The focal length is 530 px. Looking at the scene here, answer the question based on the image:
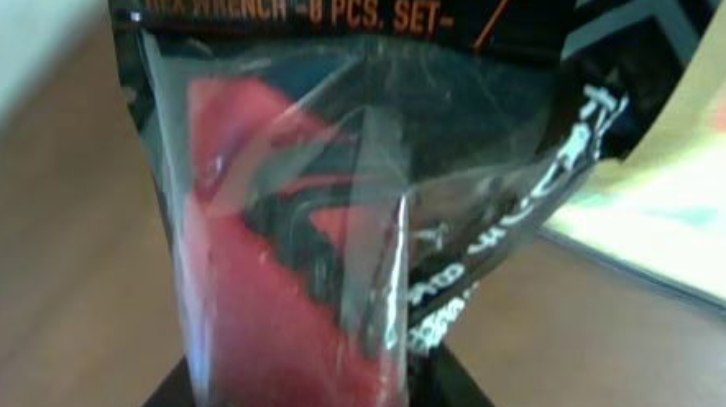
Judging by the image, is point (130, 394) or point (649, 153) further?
point (130, 394)

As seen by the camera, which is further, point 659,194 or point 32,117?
point 32,117

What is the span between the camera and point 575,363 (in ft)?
0.824

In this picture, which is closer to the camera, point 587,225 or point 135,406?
point 587,225

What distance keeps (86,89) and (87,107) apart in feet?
0.034

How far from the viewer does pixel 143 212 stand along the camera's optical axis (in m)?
0.281

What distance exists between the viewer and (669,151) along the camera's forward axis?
238mm

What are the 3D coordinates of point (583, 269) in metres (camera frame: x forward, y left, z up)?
(0.250, -0.098, -0.029)

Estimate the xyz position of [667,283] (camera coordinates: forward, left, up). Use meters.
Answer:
(0.243, -0.131, -0.034)

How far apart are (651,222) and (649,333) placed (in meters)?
0.049

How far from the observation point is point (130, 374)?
285 millimetres

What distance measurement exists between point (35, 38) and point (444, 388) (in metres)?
0.316

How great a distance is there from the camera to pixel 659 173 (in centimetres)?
23.9

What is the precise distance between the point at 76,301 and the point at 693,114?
320 millimetres

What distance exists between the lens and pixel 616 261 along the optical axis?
9.70 inches

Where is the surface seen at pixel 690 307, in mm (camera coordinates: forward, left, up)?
(243, -140, -44)

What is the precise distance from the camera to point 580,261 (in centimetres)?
25.0

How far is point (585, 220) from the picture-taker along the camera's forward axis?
247mm

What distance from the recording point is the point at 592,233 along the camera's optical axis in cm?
24.7

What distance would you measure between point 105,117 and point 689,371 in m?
0.309

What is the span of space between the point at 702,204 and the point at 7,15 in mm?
354
